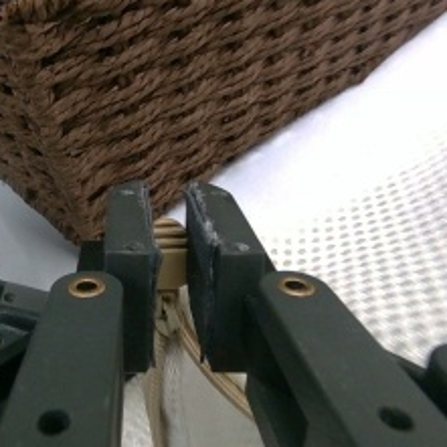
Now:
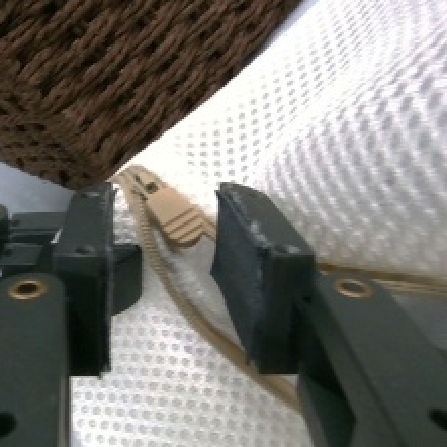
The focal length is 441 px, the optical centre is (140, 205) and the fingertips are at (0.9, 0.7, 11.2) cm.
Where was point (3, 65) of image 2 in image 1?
[37, 96]
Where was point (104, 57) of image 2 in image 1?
[135, 114]
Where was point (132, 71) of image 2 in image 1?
[153, 134]
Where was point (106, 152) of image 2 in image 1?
[97, 205]
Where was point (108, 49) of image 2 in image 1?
[141, 106]
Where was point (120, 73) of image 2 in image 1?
[142, 132]
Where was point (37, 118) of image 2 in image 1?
[45, 151]
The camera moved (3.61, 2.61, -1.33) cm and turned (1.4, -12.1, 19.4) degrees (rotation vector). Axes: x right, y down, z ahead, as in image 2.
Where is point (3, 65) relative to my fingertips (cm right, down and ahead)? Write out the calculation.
Same point in image 1: (37, 96)
Lens distortion: small
Corrected for the turn = (37, 96) rotated by (-1.4, 12.1, -19.4) degrees = (103, 134)
Parallax in x = 103 - 3 = 100 px
Pixels from centre = 103 - 140 = -37 px
Depth = (focal length · move right - pixels from centre · move ahead) / parallax = (441 · 3.61 - (-37) · (-1.33)) / 100 = (1592.01 - 49.21) / 100 = 1542.8 / 100 = 15.4 cm
Right of the camera = (x - centre x) · depth / focal length = (3 - 140) · 15.4 / 441 = -4.8 cm
Down from the camera = (y - centre y) · depth / focal length = (65 - 205) · 15.4 / 441 = -4.9 cm
Offset = (right, down, depth) - fingertips = (-4.8, -4.9, 15.4) - (0.9, 0.7, 11.2) = (-5.7, -5.6, 4.2) cm
Between the fingers? no
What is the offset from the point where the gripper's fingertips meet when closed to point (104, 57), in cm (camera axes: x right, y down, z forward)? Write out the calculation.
Same point in image 1: (135, 114)
Lens distortion: small
Corrected for the turn = (135, 114) rotated by (-1.4, 12.1, -19.4) degrees = (199, 115)
Parallax in x = 199 - 104 = 95 px
Pixels from centre = 199 - 140 = 59 px
Depth = (focal length · move right - pixels from centre · move ahead) / parallax = (441 · 3.61 - 59 · (-1.33)) / 95 = (1592.01 - (-78.47)) / 95 = 1670.48 / 95 = 17.6 cm
Right of the camera = (x - centre x) · depth / focal length = (104 - 140) · 17.6 / 441 = -1.4 cm
Down from the camera = (y - centre y) · depth / focal length = (57 - 205) · 17.6 / 441 = -5.9 cm
Offset = (right, down, depth) - fingertips = (-1.4, -5.9, 17.6) - (0.9, 0.7, 11.2) = (-2.3, -6.6, 6.4) cm
Between the fingers? no
